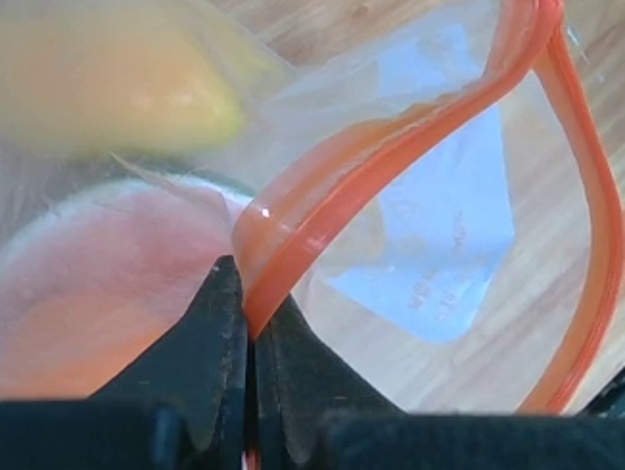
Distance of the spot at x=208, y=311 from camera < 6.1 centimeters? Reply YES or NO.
NO
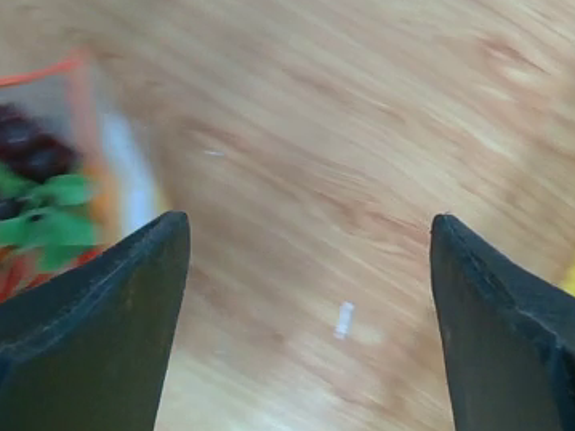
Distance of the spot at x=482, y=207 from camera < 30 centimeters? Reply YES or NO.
NO
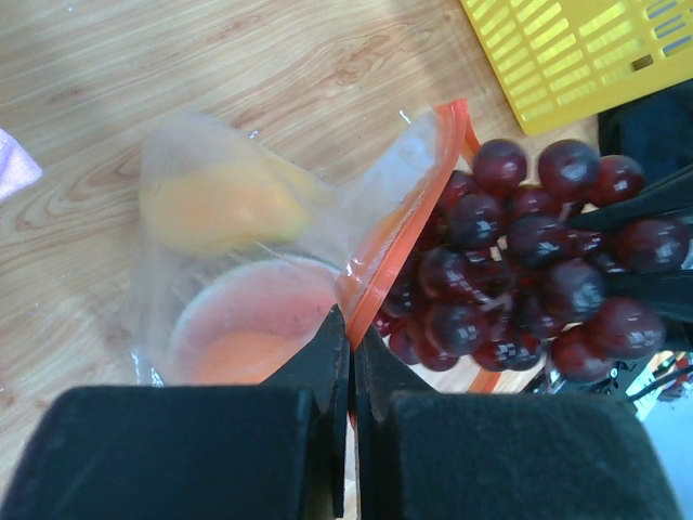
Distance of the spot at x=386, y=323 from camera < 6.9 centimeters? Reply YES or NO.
NO
